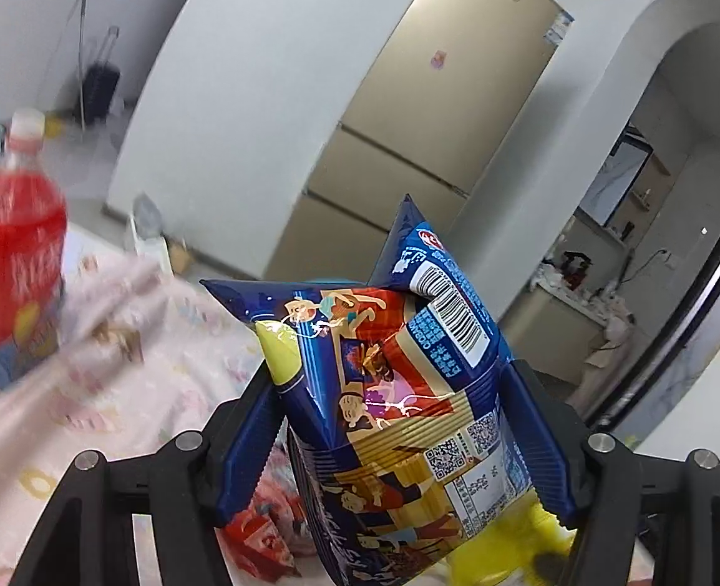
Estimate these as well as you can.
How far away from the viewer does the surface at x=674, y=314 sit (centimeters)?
Roughly 163 centimeters.
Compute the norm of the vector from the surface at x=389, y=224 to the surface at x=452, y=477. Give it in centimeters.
Looks like 126 centimeters.
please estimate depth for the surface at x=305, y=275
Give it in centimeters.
I'd estimate 141 centimeters.
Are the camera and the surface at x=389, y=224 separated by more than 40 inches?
yes
